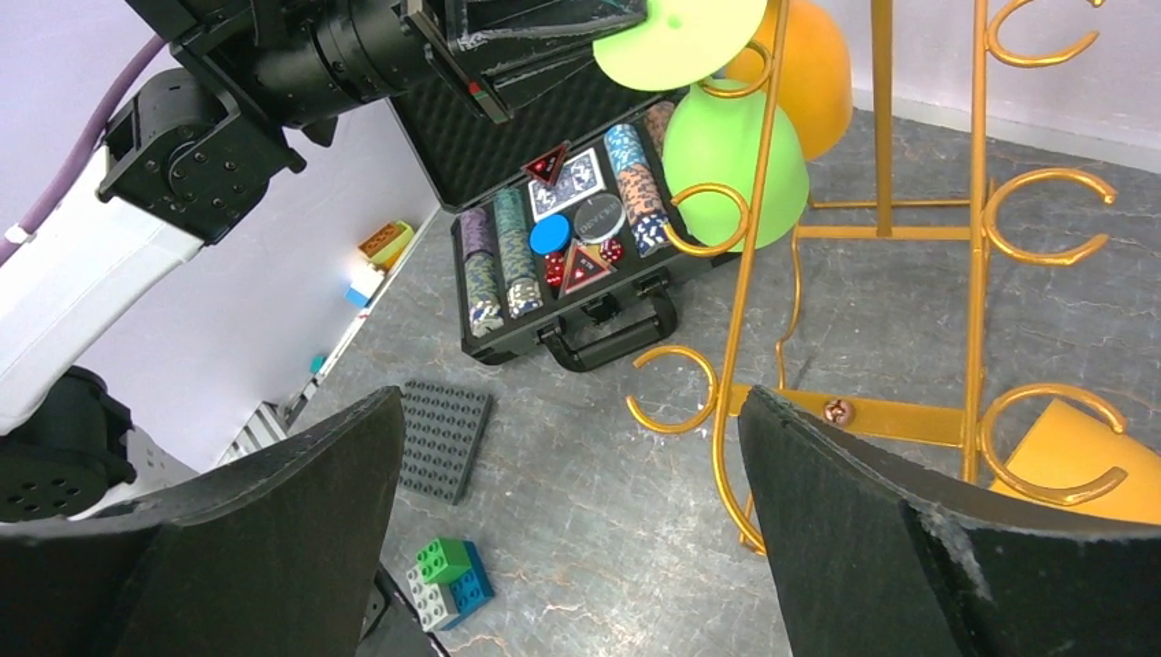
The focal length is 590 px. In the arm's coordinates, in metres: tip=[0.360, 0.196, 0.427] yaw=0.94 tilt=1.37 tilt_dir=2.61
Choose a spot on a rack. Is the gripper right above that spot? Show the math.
Rack: pixel (897, 420)
Where the gripper would land: (803, 552)
Offset right in the picture ≈ 0.075 m
Offset up in the picture ≈ 0.006 m
Picture right, in the arm's axes = (cos(yaw), sin(yaw)) = (cos(0.94), sin(0.94)) = (0.590, 0.808)
Picture up, in the arm's axes = (-sin(yaw), cos(yaw)) = (-0.808, 0.590)
Move = offset right · picture right + offset up · picture up = 0.075 · (0.590, 0.808) + 0.006 · (-0.808, 0.590) = (0.039, 0.064) m
Target = tip + move = (0.360, 0.196) + (0.039, 0.064) = (0.399, 0.260) m
Distance to move = √(0.039² + 0.064²) = 0.075 m
Lined up (within 0.02 m)? 0.075 ≥ 0.02, so no
